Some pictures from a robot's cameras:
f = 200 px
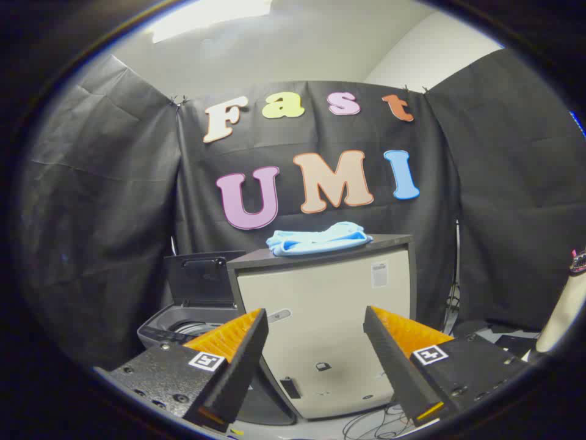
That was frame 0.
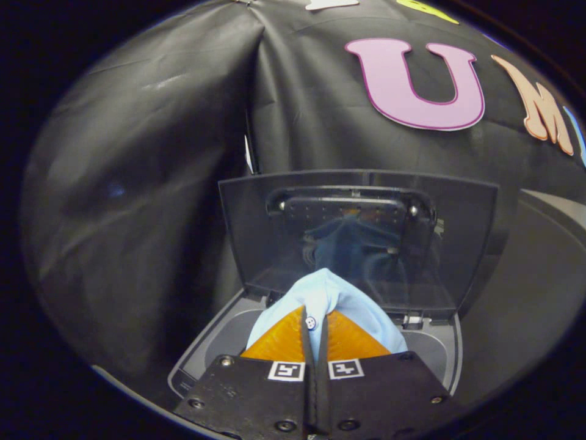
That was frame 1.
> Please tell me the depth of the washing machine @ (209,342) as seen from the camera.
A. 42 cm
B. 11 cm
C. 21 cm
C
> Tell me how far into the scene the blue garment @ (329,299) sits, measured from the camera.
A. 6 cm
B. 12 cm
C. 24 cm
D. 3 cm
B
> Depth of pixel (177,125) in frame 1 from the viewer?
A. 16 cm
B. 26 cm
B
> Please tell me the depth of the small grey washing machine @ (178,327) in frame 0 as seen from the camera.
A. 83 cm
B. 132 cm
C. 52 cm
C
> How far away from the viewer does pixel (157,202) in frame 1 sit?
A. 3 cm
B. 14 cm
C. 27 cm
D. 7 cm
C
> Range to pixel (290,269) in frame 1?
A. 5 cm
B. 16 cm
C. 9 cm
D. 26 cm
D
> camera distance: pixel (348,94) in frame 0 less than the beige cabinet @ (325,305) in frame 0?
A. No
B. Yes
A
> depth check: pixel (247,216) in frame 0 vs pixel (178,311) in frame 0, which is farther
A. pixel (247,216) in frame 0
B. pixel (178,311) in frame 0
A
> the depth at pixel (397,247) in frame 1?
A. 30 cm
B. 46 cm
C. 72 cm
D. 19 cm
D
